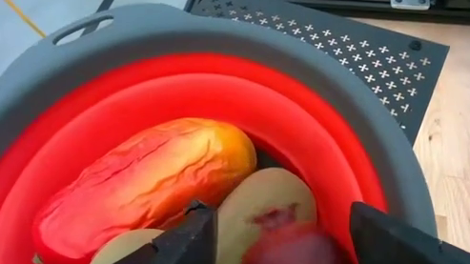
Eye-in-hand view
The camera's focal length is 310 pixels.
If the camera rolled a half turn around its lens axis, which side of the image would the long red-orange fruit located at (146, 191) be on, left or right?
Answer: right
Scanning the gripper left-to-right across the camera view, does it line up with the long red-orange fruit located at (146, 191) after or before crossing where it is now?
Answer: before
